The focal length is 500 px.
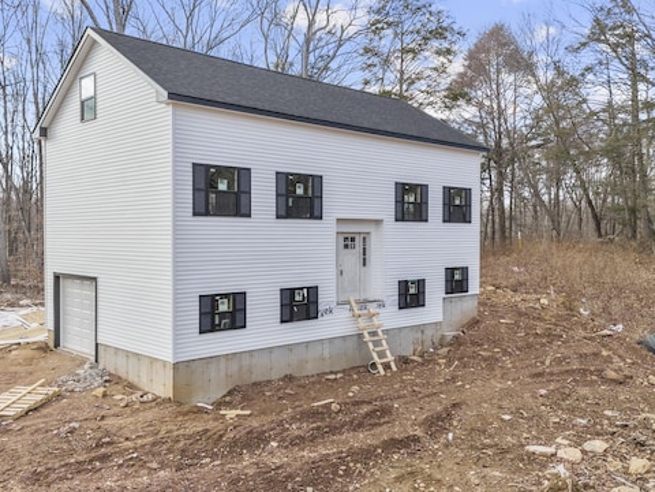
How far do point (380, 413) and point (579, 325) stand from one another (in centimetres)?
897

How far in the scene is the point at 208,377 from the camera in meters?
9.57

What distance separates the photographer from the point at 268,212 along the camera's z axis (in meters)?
10.6

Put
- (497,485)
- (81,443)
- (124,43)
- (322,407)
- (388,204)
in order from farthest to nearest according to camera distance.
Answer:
(388,204), (124,43), (322,407), (81,443), (497,485)

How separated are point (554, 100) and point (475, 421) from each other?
22.4 meters

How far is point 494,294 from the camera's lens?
18.7 meters

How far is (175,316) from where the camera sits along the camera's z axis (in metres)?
9.10

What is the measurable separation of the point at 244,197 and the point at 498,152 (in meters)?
21.9

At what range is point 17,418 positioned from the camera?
8320mm

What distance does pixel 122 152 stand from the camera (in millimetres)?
10290

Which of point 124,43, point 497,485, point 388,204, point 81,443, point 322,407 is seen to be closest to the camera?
point 497,485

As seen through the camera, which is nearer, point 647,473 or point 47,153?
point 647,473

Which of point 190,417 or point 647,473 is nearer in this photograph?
point 647,473

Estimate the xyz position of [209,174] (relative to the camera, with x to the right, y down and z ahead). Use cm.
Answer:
(-231, -140, 972)

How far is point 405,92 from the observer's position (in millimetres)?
27262

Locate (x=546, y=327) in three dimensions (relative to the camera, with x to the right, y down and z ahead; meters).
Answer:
(6.37, 2.36, 14.66)

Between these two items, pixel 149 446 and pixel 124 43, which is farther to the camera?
pixel 124 43

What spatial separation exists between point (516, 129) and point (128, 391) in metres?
25.0

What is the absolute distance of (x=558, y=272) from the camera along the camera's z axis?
19779 mm

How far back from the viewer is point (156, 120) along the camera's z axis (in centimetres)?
945

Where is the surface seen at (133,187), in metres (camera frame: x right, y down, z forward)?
(-3.92, -1.17, 10.01)

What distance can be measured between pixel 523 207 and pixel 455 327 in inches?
847

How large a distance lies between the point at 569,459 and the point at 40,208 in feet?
84.7
